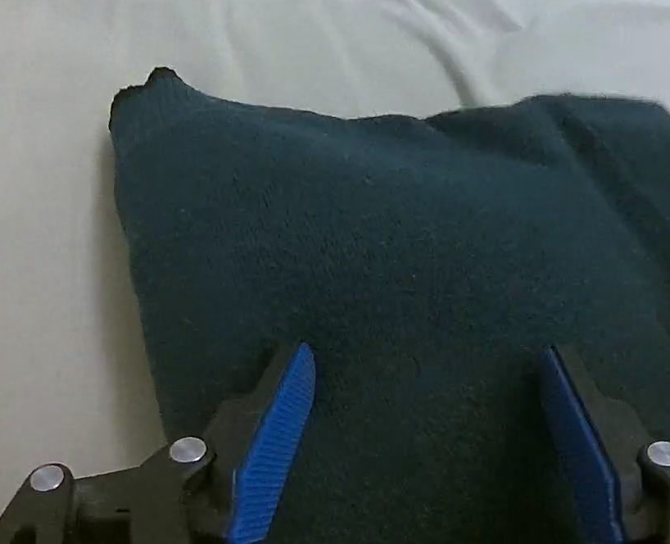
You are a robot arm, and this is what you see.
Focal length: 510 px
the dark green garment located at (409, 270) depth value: 14.1 centimeters
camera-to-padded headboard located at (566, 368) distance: not in view
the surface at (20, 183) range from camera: 19.9 centimeters
